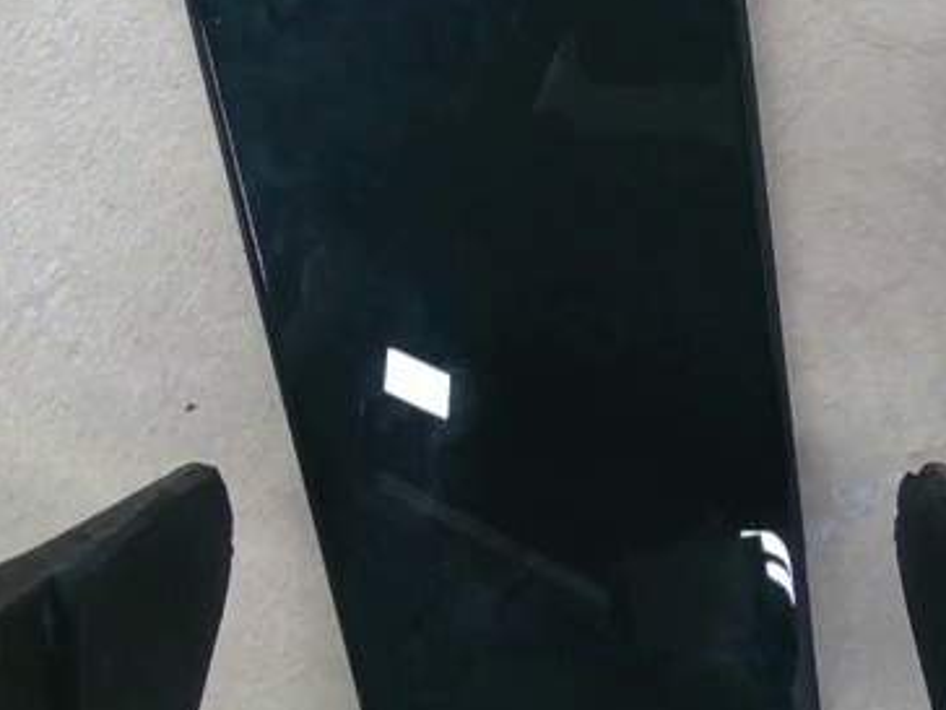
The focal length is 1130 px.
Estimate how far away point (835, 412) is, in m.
0.168
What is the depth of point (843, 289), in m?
0.163
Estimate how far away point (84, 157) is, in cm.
16.0
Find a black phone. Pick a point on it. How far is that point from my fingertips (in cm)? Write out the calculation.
Where the fingertips would meet: pixel (562, 488), depth ≈ 15.0 cm
Black phone: pixel (505, 263), depth ≈ 15.6 cm
Forward = object depth - fingertip depth = 15.6 - 15.0 = 0.6 cm
Right of the fingertips ≈ -0.8 cm
Down from the fingertips ≈ -3.0 cm
Total distance = sqrt(forward^2 + right^2 + down^2) = sqrt(0.6^2 + (-0.8)^2 + (-3.0)^2) = 3.2 cm
